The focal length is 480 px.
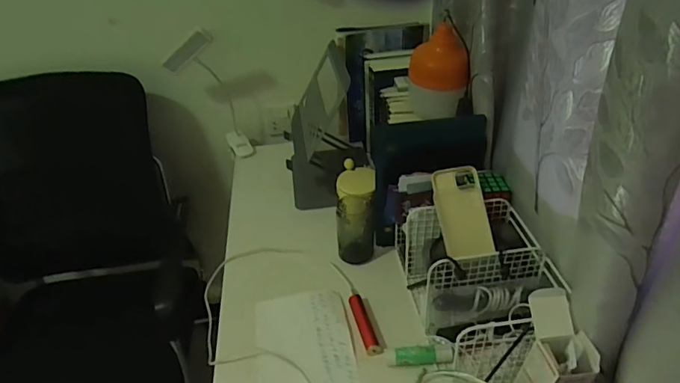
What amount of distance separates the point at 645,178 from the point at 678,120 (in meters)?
0.055

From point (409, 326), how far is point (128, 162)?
128.2cm

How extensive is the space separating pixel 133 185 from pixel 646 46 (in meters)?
1.702

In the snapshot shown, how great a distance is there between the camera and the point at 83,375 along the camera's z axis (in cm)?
153.2

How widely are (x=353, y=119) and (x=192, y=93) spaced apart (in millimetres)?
421

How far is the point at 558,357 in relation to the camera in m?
0.534

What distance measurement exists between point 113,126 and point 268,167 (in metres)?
0.692

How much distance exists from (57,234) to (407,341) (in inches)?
48.60

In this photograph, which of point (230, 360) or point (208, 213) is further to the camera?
point (208, 213)

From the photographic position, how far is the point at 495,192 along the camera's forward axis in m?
0.788

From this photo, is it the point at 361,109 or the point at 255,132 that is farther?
the point at 255,132

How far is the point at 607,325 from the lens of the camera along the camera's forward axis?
515mm

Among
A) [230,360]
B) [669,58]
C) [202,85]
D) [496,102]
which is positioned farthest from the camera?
[202,85]

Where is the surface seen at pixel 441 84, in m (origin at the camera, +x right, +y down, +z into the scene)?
(0.185, -0.194, 0.872)

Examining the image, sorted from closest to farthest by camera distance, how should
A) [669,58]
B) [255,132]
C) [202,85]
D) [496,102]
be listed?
[669,58], [496,102], [202,85], [255,132]

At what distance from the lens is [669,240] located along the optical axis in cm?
44.7

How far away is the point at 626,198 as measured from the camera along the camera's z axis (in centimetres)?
40.7

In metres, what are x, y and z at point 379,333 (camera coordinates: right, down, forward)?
(0.064, 0.226, 0.764)

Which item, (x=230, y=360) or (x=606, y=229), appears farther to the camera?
(x=230, y=360)

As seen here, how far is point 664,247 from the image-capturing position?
0.449 metres

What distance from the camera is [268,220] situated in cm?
103.4

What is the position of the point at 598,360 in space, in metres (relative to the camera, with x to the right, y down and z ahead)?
(0.282, 0.185, 0.522)

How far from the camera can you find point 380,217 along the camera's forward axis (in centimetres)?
88.8
